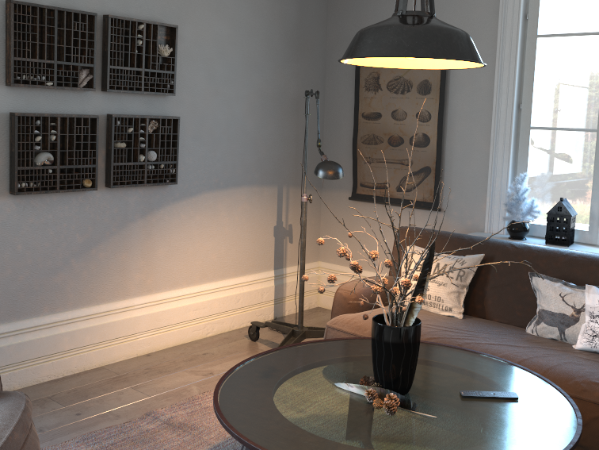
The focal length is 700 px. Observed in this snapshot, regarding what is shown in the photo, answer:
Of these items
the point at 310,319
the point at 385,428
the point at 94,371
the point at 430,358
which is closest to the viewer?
the point at 385,428

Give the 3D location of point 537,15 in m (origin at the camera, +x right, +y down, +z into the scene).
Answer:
(1.46, -1.28, 4.22)

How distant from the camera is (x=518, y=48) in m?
4.27

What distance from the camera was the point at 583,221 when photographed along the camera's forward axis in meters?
4.15

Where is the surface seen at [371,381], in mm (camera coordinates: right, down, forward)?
(264, 574, 2584)

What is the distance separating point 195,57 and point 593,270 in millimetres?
2655

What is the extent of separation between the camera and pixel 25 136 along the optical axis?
365 centimetres

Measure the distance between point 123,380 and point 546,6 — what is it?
3.30 meters

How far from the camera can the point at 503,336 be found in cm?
341

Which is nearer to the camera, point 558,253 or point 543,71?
point 558,253

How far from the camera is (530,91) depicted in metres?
4.29

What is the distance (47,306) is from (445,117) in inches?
107

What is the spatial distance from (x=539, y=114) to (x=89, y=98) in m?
2.66

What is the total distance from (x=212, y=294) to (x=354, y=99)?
1739 mm

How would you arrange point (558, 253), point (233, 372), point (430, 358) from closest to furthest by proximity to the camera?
point (233, 372), point (430, 358), point (558, 253)

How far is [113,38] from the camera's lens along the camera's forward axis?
3930 millimetres

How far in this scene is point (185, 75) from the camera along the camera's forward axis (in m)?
4.37

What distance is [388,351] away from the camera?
8.11 ft

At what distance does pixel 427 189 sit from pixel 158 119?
1.84 meters

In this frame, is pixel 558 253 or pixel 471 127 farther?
pixel 471 127

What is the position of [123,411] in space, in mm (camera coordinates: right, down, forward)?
(-865, 920, 3533)

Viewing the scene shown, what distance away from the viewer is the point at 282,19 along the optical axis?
4929 millimetres
